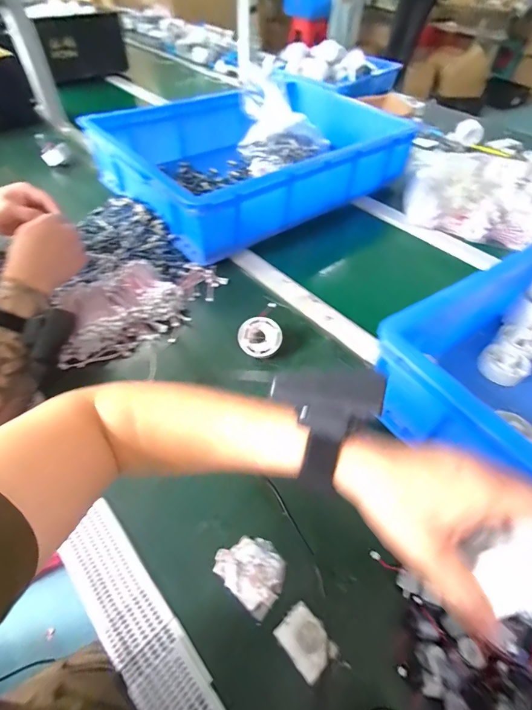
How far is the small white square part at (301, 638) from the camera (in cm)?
30.9
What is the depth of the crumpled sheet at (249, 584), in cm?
33.8
